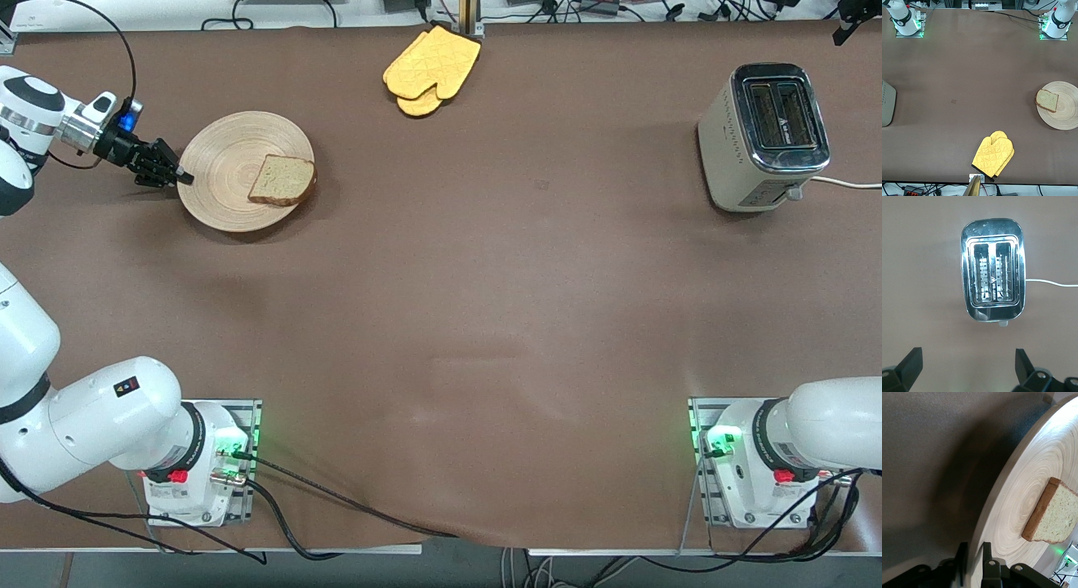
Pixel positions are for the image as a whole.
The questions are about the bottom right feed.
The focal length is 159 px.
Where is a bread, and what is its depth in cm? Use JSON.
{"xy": [1056, 514], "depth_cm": 27.8}
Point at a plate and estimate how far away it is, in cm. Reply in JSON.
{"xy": [1038, 486], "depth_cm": 23.3}
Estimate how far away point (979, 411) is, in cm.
12.5
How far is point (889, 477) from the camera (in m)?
0.098
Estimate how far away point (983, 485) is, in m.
0.170
